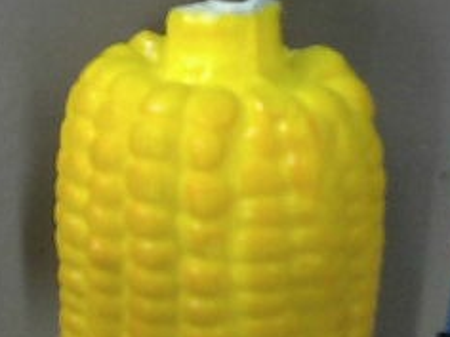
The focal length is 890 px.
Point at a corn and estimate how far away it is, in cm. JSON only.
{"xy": [218, 164], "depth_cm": 11.8}
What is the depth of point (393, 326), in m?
0.173
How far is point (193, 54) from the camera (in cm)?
12.6
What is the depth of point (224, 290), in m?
0.120
